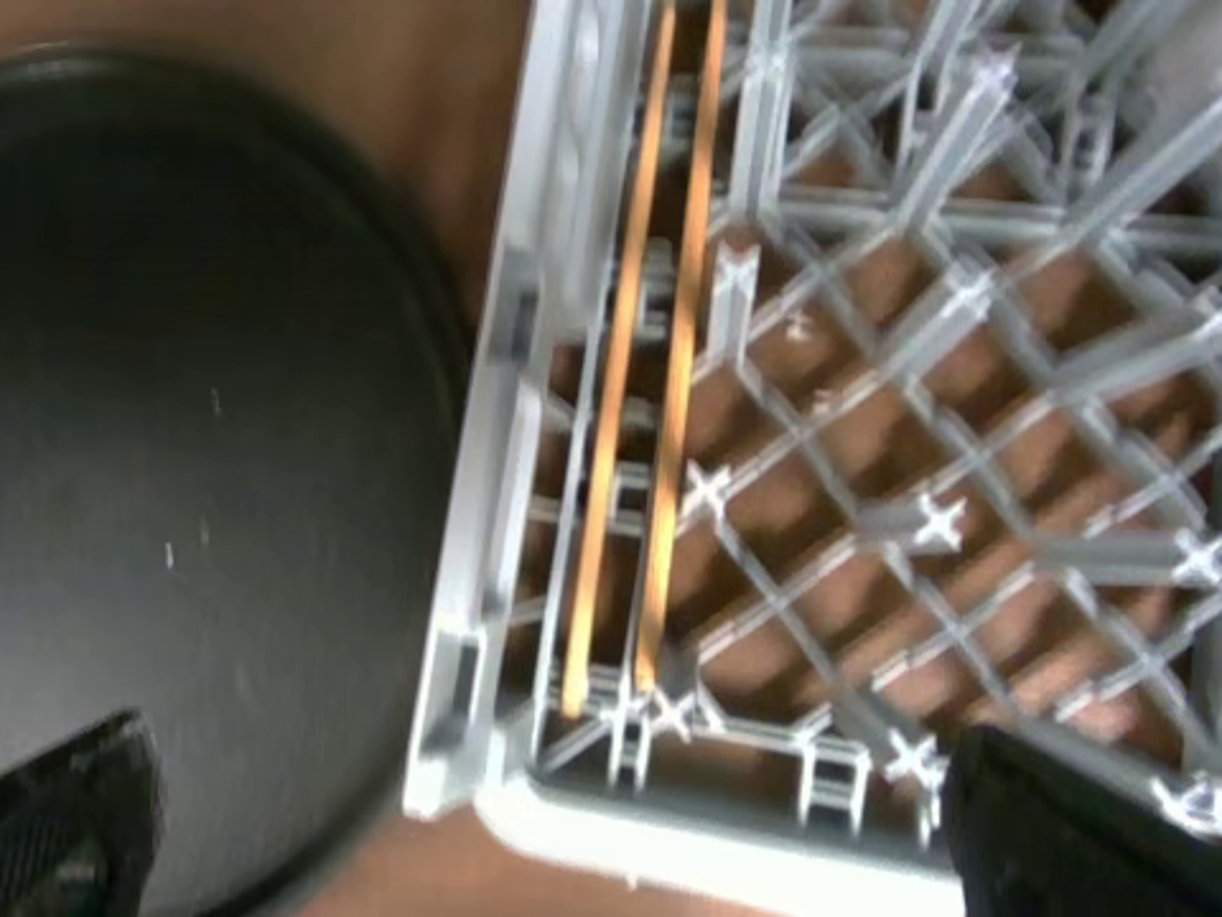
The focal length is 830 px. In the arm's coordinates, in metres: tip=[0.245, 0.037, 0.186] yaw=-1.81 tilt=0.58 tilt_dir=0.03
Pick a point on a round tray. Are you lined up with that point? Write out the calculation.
Round tray: pixel (77, 406)
Spot straight below the gripper: (644, 631)
Error right in the picture ≈ -0.231 m
Error up in the picture ≈ 0.083 m
Picture right, in the arm's axes = (cos(yaw), sin(yaw)) = (cos(-1.81), sin(-1.81)) = (-0.237, -0.972)
Picture up, in the arm's axes = (-sin(yaw), cos(yaw)) = (0.972, -0.237)
Move = error right × picture right + error up × picture up = -0.231 × (-0.237, -0.972) + 0.083 × (0.972, -0.237) = (0.135, 0.205) m
Goal = tip + move = (0.245, 0.037) + (0.135, 0.205) = (0.380, 0.242) m
Distance to move = √(0.135² + 0.205²) = 0.245 m
Lined up (within 0.02 m)? 0.245 ≥ 0.02, so no
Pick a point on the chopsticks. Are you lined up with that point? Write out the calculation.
Chopsticks: pixel (681, 383)
Spot straight below the gripper: (644, 631)
Error right in the picture ≈ 0.012 m
Error up in the picture ≈ 0.080 m
Picture right, in the arm's axes = (cos(yaw), sin(yaw)) = (cos(-1.81), sin(-1.81)) = (-0.237, -0.972)
Picture up, in the arm's axes = (-sin(yaw), cos(yaw)) = (0.972, -0.237)
Move = error right × picture right + error up × picture up = 0.012 × (-0.237, -0.972) + 0.080 × (0.972, -0.237) = (0.075, -0.031) m
Goal = tip + move = (0.245, 0.037) + (0.075, -0.031) = (0.320, 0.006) m
Distance to move = √(0.075² + (-0.031)²) = 0.081 m
Lined up (within 0.02 m)? 0.081 ≥ 0.02, so no
